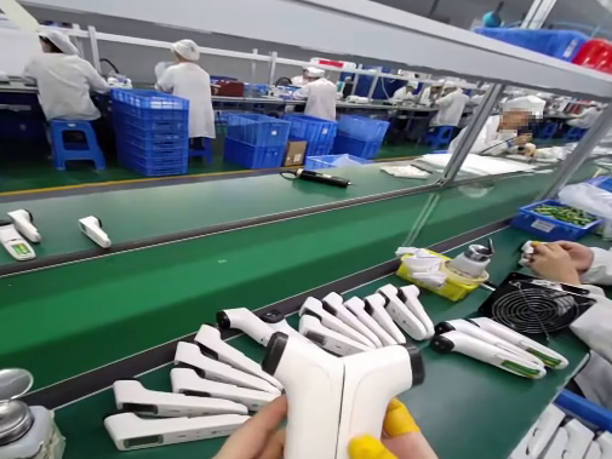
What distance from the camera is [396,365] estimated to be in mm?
183

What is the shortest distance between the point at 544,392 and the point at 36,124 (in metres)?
5.146

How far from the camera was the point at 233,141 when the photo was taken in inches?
156.80

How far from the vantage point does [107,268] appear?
662 millimetres

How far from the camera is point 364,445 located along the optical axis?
0.152 m

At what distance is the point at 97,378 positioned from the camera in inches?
15.08

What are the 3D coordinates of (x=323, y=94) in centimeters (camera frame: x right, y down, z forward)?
(15.2, -187.4, 443.2)

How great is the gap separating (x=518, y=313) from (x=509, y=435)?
275 mm

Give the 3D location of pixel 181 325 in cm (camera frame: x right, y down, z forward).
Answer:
(-17.7, 17.9, 50.1)

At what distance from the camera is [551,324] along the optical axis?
0.644m

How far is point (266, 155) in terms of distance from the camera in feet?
13.387

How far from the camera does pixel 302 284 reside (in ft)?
2.196

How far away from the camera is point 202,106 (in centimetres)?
344.8

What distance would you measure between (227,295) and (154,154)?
2.918m

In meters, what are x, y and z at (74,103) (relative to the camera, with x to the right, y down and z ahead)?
(-1.698, -1.216, 2.833)
